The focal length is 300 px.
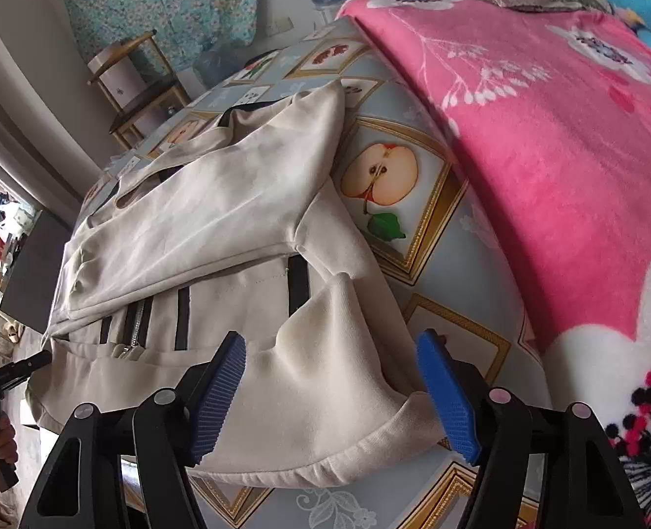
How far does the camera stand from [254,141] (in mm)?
305

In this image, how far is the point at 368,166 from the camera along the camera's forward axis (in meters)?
0.241

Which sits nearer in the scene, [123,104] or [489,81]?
[489,81]

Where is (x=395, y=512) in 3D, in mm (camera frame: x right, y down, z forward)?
(38, 140, 125)

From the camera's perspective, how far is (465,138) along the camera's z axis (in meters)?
0.244

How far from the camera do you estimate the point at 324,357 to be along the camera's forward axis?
0.159 m

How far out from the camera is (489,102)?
23.0 centimetres

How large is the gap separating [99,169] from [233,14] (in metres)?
1.215

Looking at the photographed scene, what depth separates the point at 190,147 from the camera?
34.8 cm

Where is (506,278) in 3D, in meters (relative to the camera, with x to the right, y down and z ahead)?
(0.115, 0.009, 0.169)

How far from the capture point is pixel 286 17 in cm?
138.9

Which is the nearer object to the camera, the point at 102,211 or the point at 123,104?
the point at 102,211

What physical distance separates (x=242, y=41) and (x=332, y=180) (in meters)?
1.815

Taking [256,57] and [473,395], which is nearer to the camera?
[473,395]

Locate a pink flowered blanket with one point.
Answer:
(569, 145)

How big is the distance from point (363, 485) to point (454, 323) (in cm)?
10.9

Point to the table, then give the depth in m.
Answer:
(429, 253), 0.188 m

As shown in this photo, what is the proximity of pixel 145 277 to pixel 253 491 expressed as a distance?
20.9 centimetres

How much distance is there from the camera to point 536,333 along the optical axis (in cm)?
17.0
